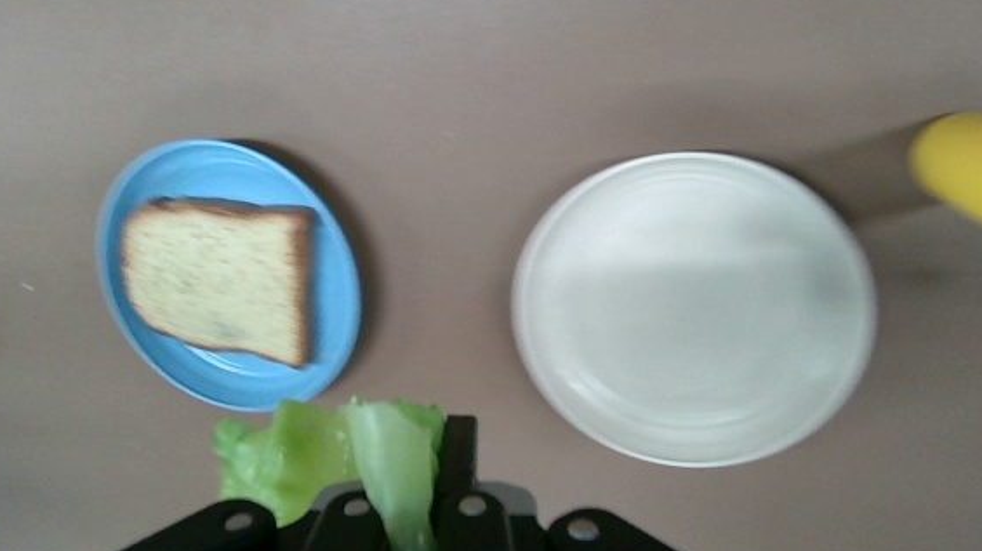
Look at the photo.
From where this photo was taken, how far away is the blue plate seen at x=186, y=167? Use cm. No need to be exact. Depth: 45 centimetres.
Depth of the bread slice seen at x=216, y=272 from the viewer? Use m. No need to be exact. Somewhere near 0.45 metres.
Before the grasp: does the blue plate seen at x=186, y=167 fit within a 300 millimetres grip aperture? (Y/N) Y.
